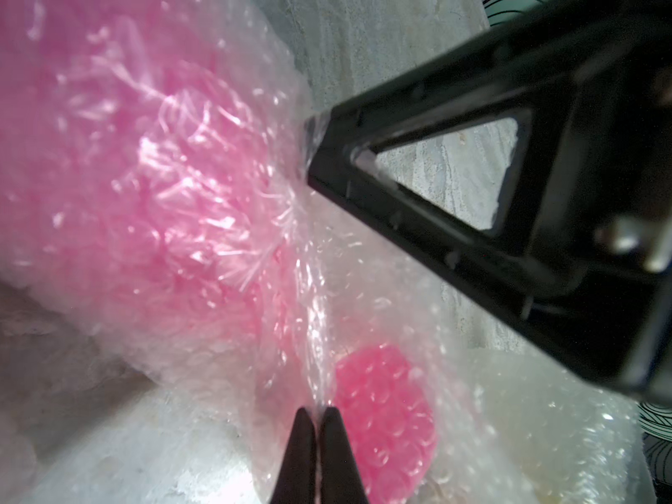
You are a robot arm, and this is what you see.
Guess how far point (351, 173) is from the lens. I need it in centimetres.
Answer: 7.6
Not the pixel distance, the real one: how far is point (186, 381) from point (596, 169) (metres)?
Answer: 0.144
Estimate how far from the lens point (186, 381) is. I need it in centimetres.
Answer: 11.7
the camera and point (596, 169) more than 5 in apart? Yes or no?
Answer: no
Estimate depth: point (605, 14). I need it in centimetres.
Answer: 5.2
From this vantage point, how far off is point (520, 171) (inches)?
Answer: 2.6
